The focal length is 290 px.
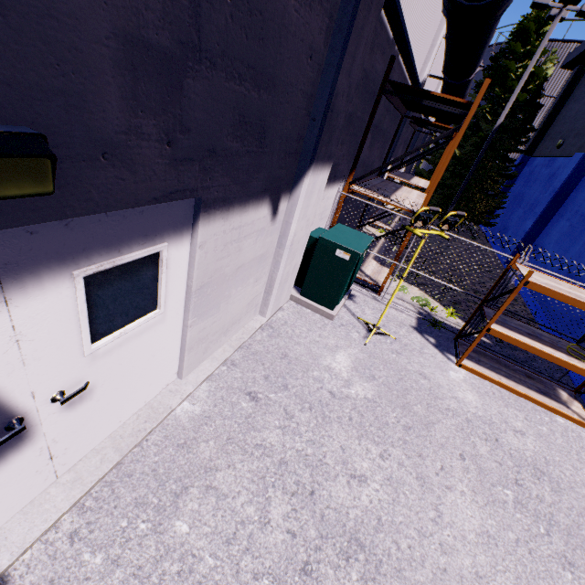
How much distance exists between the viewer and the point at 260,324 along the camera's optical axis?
17.6 ft

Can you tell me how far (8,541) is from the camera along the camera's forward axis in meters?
2.29

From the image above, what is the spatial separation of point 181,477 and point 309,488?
139cm

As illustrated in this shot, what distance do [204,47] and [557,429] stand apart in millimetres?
7472

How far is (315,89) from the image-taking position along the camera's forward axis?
367 centimetres

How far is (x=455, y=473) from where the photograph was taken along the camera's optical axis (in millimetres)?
3936

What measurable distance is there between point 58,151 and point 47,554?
303cm

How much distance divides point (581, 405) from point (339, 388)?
5494mm

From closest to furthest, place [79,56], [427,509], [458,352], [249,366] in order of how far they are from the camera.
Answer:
[79,56] < [427,509] < [249,366] < [458,352]

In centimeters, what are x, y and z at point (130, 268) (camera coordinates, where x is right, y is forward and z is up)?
(-133, 239, 20)

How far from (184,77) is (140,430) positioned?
338 cm

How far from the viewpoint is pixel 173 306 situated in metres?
3.13

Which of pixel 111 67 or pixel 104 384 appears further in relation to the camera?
pixel 104 384

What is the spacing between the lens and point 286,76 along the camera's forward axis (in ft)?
9.80

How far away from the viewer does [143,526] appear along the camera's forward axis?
262 centimetres

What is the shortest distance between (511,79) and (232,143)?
20.7 m

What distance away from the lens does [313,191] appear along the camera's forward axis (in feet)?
15.2

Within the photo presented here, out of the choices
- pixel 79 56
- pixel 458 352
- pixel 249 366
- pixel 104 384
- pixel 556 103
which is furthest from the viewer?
pixel 556 103

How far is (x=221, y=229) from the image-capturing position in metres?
3.17

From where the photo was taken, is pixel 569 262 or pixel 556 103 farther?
pixel 556 103

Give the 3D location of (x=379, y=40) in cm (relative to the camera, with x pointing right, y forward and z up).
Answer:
(147, 493, 425)

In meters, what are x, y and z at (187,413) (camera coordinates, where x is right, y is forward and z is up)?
(-1.29, 3.62, -1.50)

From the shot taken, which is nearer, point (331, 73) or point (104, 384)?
point (104, 384)
